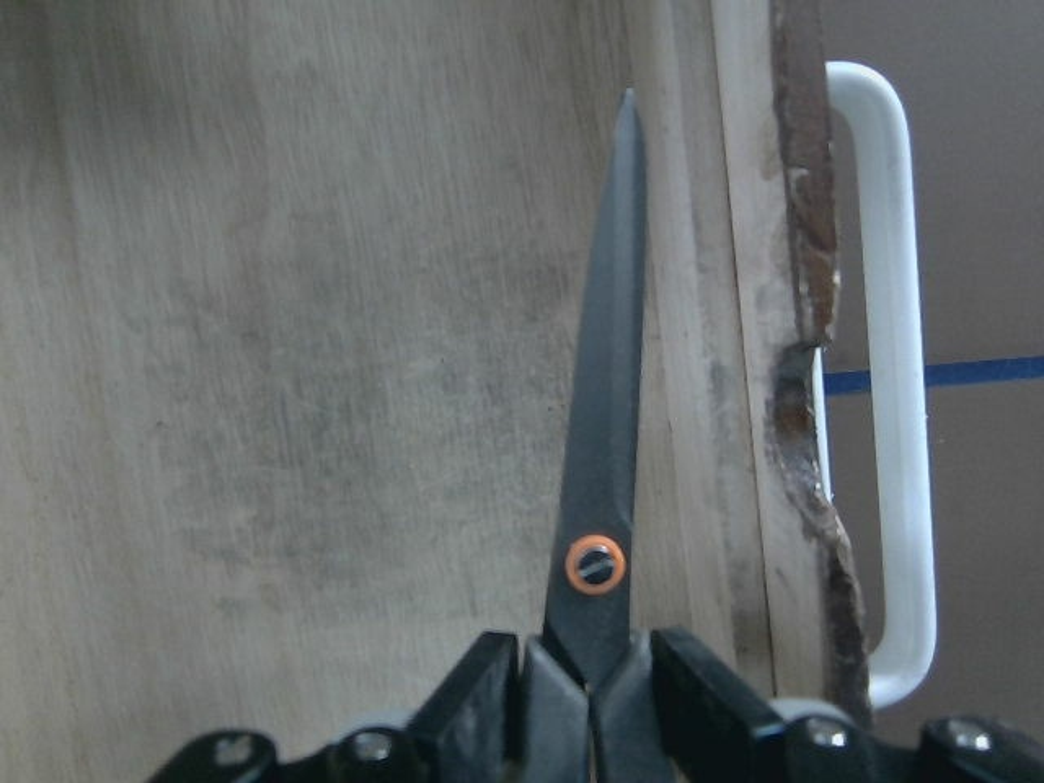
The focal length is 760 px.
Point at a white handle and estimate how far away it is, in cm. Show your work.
Pixel: (865, 98)
Edge pixels: (865, 68), (908, 691)
Span in pixels = √((908 - 865)² + (691 - 68)²) = 624 px
True span ≈ 15.9 cm
Depth = focal length × true span / span in pixels = 760 × 15.9 / 624 = 19.4 cm
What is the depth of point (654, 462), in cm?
22.4
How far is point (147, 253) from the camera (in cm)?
20.2
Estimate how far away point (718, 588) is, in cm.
20.3
